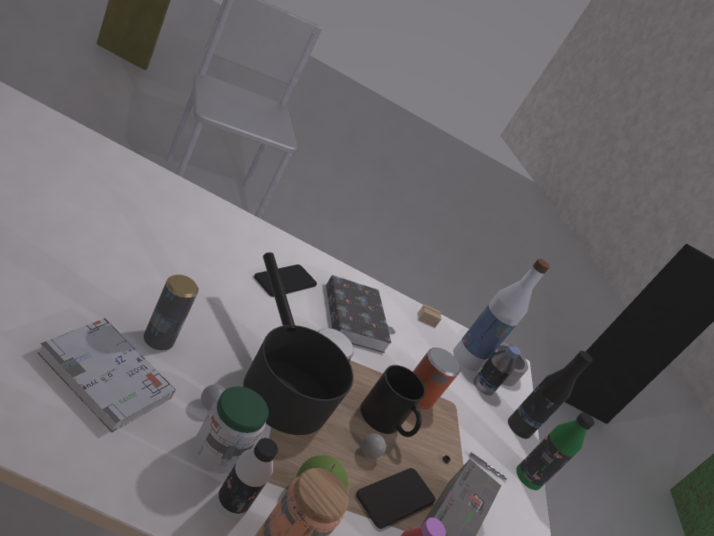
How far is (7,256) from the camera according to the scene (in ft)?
3.69

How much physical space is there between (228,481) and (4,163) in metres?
0.81

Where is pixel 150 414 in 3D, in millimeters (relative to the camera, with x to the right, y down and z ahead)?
(-316, 223, 1017)

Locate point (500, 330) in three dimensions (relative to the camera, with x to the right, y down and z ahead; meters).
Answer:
(0.314, 0.138, 1.458)

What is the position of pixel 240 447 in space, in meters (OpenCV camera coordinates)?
(-0.168, 0.258, 0.959)

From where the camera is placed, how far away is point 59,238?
3.996 feet

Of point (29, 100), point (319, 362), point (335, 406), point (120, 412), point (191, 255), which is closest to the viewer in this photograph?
point (120, 412)

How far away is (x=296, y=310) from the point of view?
4.552ft

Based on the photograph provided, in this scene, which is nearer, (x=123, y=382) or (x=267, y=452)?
(x=267, y=452)

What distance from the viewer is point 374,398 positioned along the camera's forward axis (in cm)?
121.2

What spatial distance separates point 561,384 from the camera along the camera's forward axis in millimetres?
1344

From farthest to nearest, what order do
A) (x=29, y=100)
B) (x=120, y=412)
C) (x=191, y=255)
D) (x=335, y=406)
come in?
(x=29, y=100), (x=191, y=255), (x=335, y=406), (x=120, y=412)

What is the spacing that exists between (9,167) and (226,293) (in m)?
0.49

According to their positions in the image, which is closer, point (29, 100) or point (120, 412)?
point (120, 412)

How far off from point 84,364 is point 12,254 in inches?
10.91

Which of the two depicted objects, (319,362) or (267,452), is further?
(319,362)

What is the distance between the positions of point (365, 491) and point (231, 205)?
77.8 centimetres

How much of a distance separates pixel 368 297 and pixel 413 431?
0.38 m

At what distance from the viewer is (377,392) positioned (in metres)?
1.21

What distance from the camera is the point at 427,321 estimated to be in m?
1.58

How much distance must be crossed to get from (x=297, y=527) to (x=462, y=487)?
0.36 m

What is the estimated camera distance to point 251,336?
1.26m

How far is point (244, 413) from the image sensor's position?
95.5 centimetres
